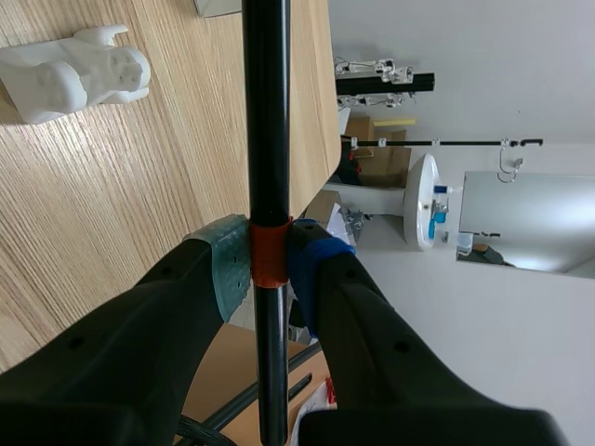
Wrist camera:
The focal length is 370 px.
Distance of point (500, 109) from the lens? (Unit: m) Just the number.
1.95
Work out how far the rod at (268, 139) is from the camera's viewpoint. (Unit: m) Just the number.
0.11
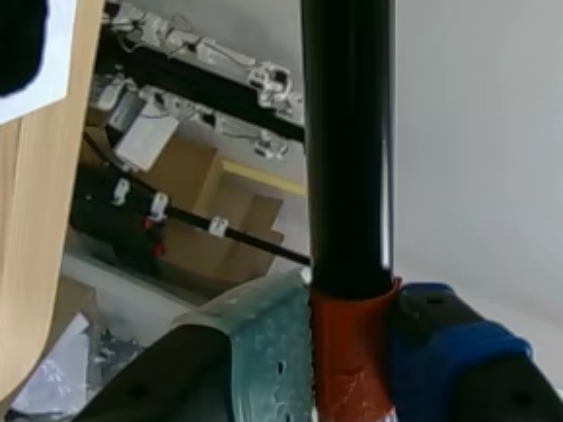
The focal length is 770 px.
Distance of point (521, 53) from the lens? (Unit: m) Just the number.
1.48
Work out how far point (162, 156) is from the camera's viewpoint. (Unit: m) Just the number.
2.24
